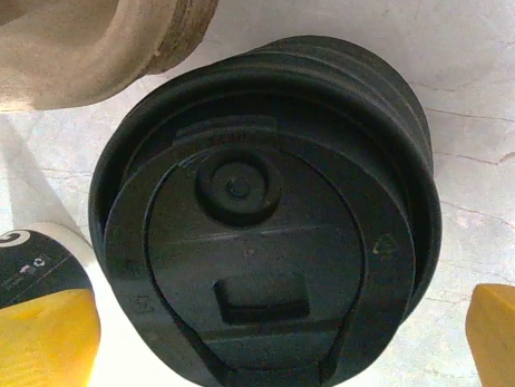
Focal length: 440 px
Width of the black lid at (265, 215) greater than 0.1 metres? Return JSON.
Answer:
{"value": false}
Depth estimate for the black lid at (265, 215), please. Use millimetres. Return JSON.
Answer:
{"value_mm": 95}
